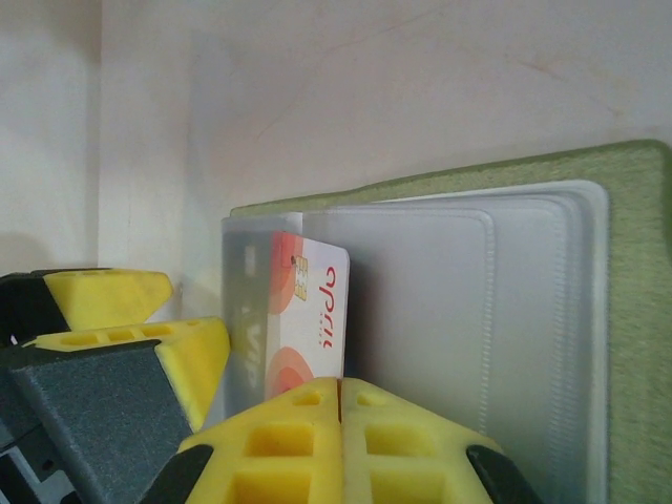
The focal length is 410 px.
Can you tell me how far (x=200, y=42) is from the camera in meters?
0.222

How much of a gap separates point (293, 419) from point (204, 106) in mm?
191

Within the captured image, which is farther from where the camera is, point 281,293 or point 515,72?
point 281,293

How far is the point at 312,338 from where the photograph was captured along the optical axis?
0.110 meters

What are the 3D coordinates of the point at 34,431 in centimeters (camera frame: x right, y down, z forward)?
(-8.4, 5.0, 11.5)

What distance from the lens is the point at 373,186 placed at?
0.110 meters

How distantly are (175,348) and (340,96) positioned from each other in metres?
0.094

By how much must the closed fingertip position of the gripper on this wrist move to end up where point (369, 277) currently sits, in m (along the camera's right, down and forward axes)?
(0.008, -0.027, 0.012)

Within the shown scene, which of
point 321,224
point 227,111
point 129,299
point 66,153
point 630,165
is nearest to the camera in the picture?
point 630,165

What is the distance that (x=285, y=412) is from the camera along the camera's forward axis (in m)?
0.075

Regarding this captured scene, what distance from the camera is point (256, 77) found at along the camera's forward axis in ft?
0.551

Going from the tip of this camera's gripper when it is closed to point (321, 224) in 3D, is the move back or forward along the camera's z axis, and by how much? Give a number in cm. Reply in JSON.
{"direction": "forward", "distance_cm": 2.7}

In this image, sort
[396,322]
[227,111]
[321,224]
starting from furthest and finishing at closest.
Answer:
1. [227,111]
2. [321,224]
3. [396,322]

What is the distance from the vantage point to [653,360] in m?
0.061

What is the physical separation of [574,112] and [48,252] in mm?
642

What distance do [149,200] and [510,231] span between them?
29.9 centimetres

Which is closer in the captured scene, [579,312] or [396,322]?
[579,312]

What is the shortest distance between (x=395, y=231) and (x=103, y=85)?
535 mm

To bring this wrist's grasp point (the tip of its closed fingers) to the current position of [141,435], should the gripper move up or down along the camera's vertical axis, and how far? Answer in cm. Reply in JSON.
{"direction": "down", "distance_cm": 2.3}

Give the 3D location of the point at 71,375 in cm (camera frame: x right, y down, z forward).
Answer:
(-7.3, 3.4, 11.4)

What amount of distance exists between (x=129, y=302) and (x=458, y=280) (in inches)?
8.06

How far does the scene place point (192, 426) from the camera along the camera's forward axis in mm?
135

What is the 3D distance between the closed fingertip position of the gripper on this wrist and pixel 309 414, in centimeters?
2.1

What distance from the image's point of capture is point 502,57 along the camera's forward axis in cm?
8.1

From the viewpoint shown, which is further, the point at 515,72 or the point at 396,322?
the point at 396,322

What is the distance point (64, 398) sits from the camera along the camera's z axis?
0.114m

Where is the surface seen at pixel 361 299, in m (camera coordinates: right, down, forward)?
(0.007, 0.012, 0.108)
